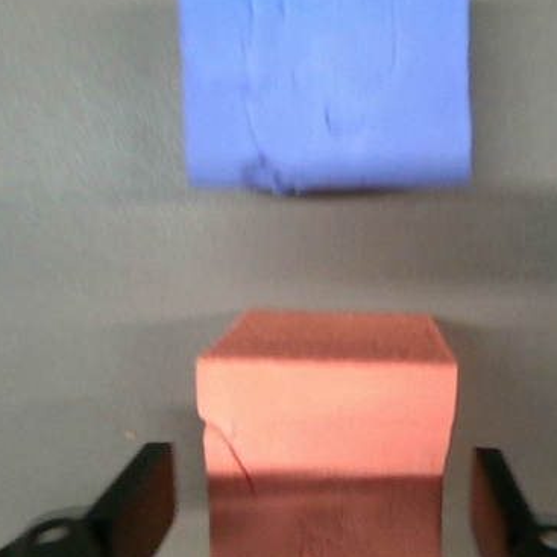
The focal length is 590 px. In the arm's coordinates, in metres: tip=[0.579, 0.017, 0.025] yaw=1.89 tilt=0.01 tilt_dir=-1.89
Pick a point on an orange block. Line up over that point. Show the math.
Orange block: at (327, 407)
Spot straight below the gripper: (322, 488)
Error right in the image ≈ 0.004 m
Error up in the image ≈ 0.034 m
Image right, in the arm's axes = (cos(yaw), sin(yaw)) = (cos(1.89), sin(1.89)) = (-0.314, 0.949)
Image up, in the arm's axes = (-sin(yaw), cos(yaw)) = (-0.949, -0.314)
Move = error right · image right + error up · image up = 0.004 · (-0.314, 0.949) + 0.034 · (-0.949, -0.314) = (-0.034, -0.007) m
New position = tip + move = (0.579, 0.017) + (-0.034, -0.007) = (0.545, 0.010) m
Length of the move = √((-0.034)² + (-0.007)²) = 0.035 m
Lined up already (within 0.02 m)? 0.035 ≥ 0.02, so no
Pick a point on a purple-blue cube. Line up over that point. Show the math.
Purple-blue cube: at (327, 8)
Spot straight below the gripper: (322, 488)
Error right in the image ≈ 0.006 m
Error up in the image ≈ 0.118 m
Image right, in the arm's axes = (cos(yaw), sin(yaw)) = (cos(1.89), sin(1.89)) = (-0.314, 0.949)
Image up, in the arm's axes = (-sin(yaw), cos(yaw)) = (-0.949, -0.314)
Move = error right · image right + error up · image up = 0.006 · (-0.314, 0.949) + 0.118 · (-0.949, -0.314) = (-0.114, -0.031) m
New position = tip + move = (0.579, 0.017) + (-0.114, -0.031) = (0.465, -0.014) m
Length of the move = √((-0.114)² + (-0.031)²) = 0.118 m
Lined up already (within 0.02 m)? 0.118 ≥ 0.02, so no
